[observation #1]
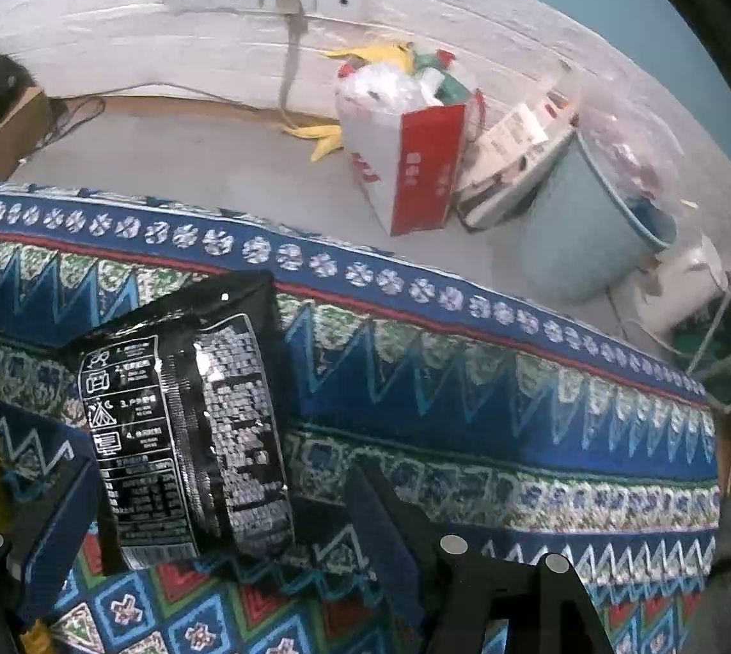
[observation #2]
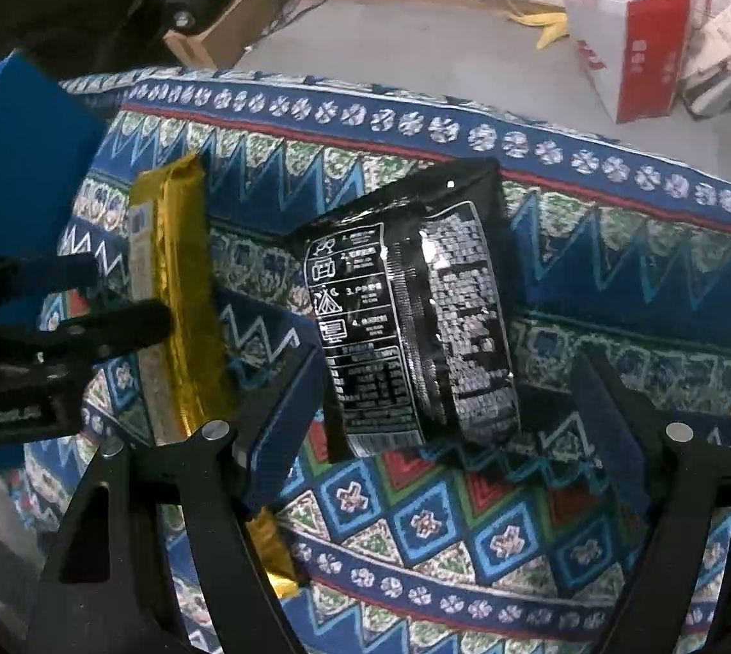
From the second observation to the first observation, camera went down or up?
up
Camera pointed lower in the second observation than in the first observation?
yes
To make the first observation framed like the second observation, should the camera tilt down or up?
down
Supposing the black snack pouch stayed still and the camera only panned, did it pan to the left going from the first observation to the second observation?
yes
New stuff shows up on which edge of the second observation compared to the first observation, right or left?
left
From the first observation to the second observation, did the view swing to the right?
no
